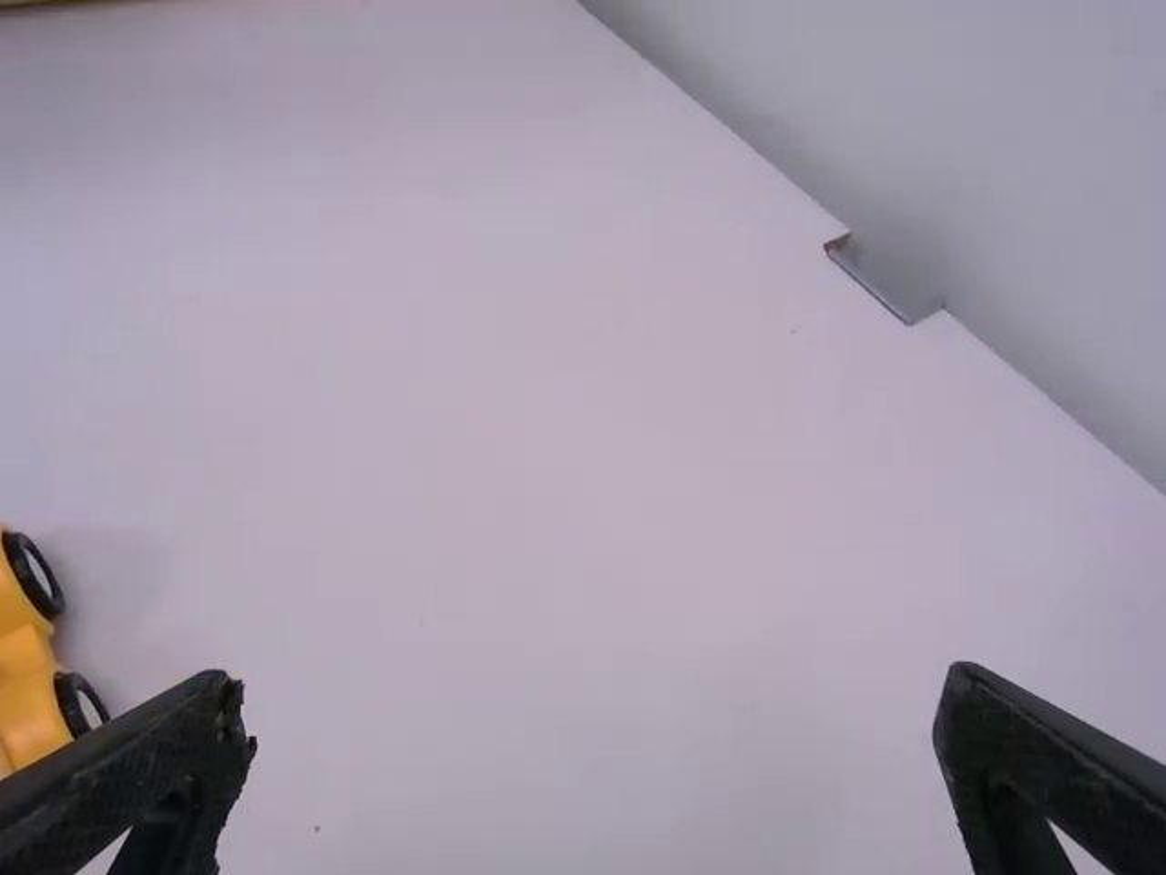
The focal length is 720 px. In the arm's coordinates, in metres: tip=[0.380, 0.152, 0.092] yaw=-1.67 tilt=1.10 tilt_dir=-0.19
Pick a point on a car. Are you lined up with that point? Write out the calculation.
Car: at (50, 706)
Where the gripper would land if lowered vertically: (504, 847)
Error right in the image ≈ -0.114 m
Error up in the image ≈ 0.022 m
Image right, in the arm's axes = (cos(yaw), sin(yaw)) = (cos(-1.67), sin(-1.67)) = (-0.099, -0.995)
Image up, in the arm's axes = (-sin(yaw), cos(yaw)) = (0.995, -0.099)
Move = error right × image right + error up × image up = -0.114 × (-0.099, -0.995) + 0.022 × (0.995, -0.099) = (0.033, 0.111) m
New position = tip + move = (0.380, 0.152) + (0.033, 0.111) = (0.413, 0.263) m
Distance to move = √(0.033² + 0.111²) = 0.116 m
Lined up (within 0.02 m)? 0.116 ≥ 0.02, so no
